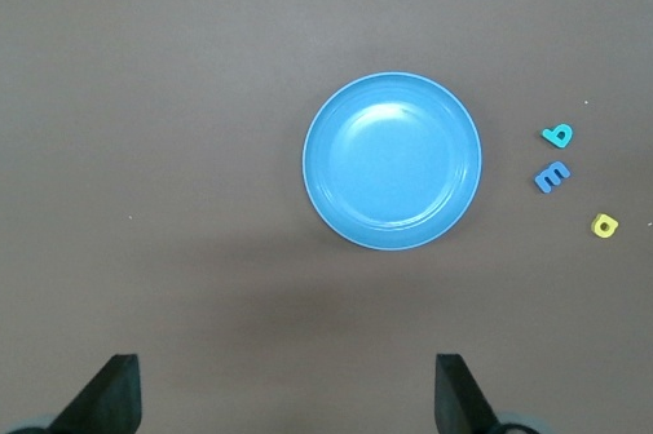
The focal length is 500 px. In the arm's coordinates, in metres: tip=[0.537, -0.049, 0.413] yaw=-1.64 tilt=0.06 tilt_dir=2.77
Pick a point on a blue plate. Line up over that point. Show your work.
Blue plate: pixel (392, 144)
Where the gripper would land: (317, 181)
Offset right in the picture ≈ 0.085 m
Offset up in the picture ≈ 0.039 m
Picture right, in the arm's axes = (cos(yaw), sin(yaw)) = (cos(-1.64), sin(-1.64)) = (-0.069, -0.998)
Picture up, in the arm's axes = (-sin(yaw), cos(yaw)) = (0.998, -0.069)
Move = offset right × picture right + offset up × picture up = 0.085 × (-0.069, -0.998) + 0.039 × (0.998, -0.069) = (0.033, -0.088) m
Target = tip + move = (0.537, -0.049) + (0.033, -0.088) = (0.570, -0.137) m
Length of the move = √(0.033² + (-0.088)²) = 0.094 m
Lined up already (within 0.02 m)? 0.094 ≥ 0.02, so no
